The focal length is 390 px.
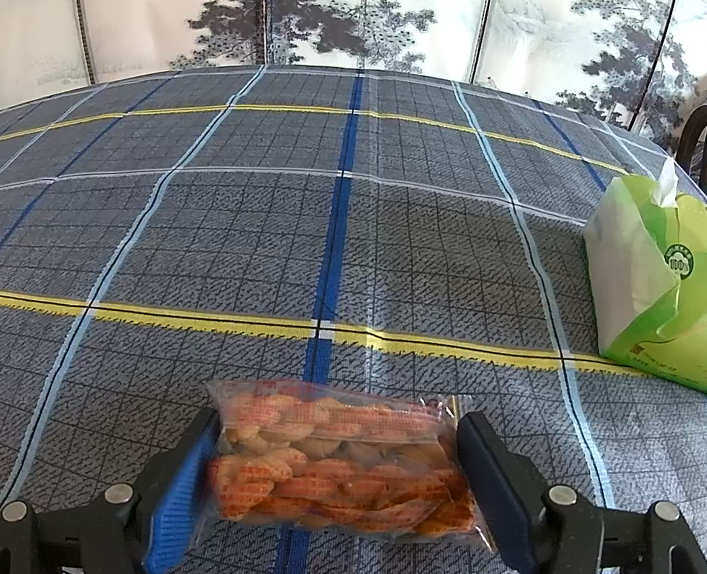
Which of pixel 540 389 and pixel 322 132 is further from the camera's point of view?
pixel 322 132

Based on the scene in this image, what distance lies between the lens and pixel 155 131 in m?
0.256

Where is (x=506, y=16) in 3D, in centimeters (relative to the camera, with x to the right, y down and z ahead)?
(35.4, -62.7, 69.2)

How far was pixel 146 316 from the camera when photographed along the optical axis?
14.3 centimetres

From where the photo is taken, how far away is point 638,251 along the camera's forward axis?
13.3 centimetres

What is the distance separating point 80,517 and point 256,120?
27.6cm

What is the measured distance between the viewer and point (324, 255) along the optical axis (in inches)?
6.81

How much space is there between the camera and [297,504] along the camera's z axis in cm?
8.2

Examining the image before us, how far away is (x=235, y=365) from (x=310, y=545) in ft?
0.218

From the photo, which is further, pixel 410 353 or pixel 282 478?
pixel 410 353

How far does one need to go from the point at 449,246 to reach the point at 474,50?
832 millimetres

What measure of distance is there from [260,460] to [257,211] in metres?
0.135

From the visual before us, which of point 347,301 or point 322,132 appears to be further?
point 322,132

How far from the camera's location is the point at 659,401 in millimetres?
133

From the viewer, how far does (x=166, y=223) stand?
18.2 centimetres

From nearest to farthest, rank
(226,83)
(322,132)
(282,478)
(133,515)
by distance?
(133,515)
(282,478)
(322,132)
(226,83)

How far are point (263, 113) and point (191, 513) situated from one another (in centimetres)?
28.1

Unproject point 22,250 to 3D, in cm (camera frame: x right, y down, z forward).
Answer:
(-18.7, -2.5, 16.3)

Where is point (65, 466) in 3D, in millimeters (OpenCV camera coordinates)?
(-98, 60, 96)

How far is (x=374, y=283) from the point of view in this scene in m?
0.164

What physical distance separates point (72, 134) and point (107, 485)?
0.314 m

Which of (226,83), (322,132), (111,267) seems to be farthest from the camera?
(226,83)

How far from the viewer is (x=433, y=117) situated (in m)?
0.300
